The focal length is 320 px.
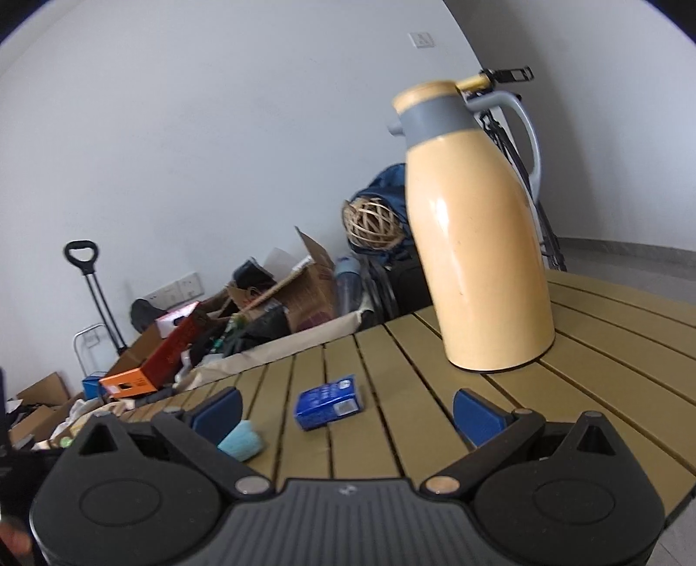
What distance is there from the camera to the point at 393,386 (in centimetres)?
38.2

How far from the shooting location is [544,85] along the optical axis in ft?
5.189

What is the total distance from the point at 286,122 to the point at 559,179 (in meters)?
2.084

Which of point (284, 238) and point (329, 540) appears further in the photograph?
point (284, 238)

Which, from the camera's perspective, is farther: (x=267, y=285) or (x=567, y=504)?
(x=267, y=285)

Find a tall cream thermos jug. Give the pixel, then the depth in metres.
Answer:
(483, 244), 0.287 metres

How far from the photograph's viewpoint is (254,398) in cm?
48.7

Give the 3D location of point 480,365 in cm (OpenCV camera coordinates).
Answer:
(14.2, 5.5, 33.1)

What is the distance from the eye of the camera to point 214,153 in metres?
1.025

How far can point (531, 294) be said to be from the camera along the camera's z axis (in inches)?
11.73

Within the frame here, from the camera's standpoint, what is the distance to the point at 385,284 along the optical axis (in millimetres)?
620

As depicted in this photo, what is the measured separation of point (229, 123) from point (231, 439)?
3.748 feet

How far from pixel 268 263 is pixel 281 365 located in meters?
0.514

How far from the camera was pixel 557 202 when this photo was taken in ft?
6.851

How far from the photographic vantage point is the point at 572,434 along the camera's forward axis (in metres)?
0.068

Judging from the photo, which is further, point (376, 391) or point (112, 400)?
point (112, 400)

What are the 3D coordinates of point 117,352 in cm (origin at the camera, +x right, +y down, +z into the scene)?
(-79.4, 13.0, 89.3)

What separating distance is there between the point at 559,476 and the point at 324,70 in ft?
4.486
